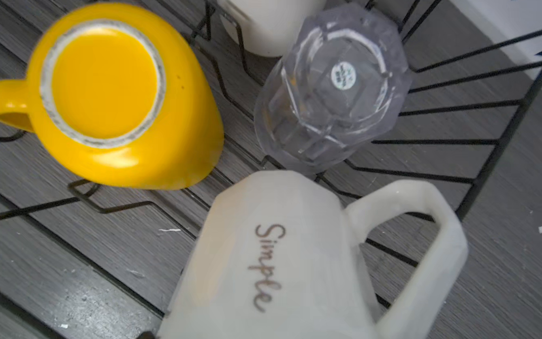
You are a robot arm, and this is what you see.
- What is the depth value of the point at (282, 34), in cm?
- Maybe 19.1 centimetres.
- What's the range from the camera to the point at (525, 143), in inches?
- Roughly 10.8 inches.
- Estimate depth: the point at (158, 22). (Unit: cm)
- 12.3 centimetres or so.
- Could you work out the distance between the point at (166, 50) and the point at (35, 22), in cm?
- 20.0 centimetres or so.
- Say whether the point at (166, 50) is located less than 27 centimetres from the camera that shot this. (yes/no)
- Yes
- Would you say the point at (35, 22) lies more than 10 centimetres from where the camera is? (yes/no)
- Yes
